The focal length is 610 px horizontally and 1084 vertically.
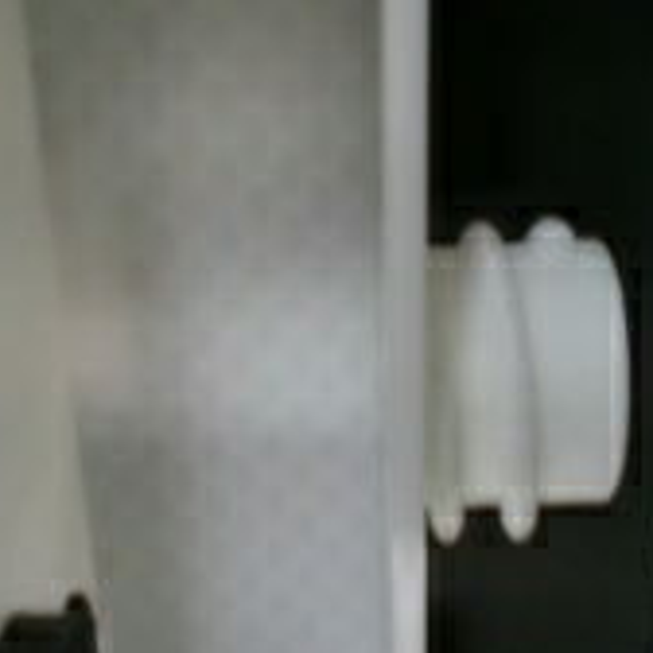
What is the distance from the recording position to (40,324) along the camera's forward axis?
107 mm

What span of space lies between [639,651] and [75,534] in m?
0.113

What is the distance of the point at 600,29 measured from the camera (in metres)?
0.100

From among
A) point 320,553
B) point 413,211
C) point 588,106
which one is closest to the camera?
point 413,211

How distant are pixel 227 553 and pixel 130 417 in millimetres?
24

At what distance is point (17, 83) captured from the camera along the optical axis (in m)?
0.101

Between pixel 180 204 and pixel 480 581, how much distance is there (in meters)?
0.072

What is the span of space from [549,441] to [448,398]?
0.013 m

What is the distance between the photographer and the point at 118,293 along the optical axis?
0.114 metres

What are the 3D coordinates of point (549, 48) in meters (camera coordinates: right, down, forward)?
(0.038, -0.026, 0.101)

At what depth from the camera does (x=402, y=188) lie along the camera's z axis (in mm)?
61

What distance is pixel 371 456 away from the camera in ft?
0.391

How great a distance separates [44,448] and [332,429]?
50 millimetres

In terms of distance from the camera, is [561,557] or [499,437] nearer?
[499,437]

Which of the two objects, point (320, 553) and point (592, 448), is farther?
point (320, 553)

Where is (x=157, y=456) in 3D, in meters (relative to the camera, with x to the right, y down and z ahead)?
(-0.032, 0.014, 0.121)

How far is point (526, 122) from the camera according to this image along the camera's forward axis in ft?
0.340

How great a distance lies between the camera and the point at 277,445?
0.390ft

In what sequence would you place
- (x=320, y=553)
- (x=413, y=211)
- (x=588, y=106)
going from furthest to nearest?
1. (x=320, y=553)
2. (x=588, y=106)
3. (x=413, y=211)

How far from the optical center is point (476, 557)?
4.83 inches

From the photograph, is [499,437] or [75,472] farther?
[75,472]

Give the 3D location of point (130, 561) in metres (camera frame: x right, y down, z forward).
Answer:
(-0.039, 0.026, 0.126)
